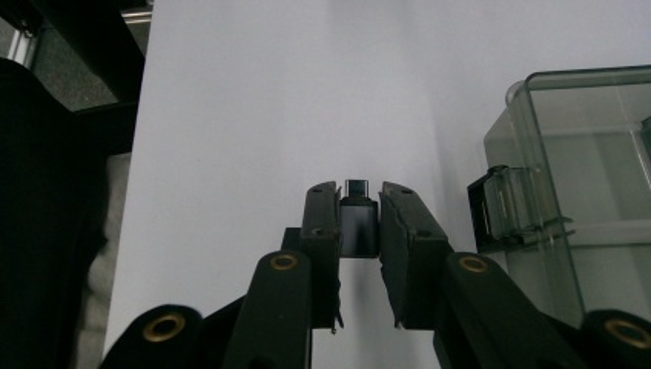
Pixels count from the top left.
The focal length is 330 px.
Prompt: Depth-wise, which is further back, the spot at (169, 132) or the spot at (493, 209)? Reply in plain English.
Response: The spot at (169, 132), it's more distant.

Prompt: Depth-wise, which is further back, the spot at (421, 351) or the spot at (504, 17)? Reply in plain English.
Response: The spot at (504, 17), it's more distant.

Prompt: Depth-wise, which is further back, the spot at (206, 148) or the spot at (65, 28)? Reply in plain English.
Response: The spot at (65, 28), it's more distant.

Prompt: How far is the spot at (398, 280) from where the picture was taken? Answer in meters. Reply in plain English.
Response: The depth is 0.076 m.

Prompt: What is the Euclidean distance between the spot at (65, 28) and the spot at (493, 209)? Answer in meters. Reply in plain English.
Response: 0.405 m or so.

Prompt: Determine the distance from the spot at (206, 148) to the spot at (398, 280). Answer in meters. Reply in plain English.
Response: Just about 0.114 m.

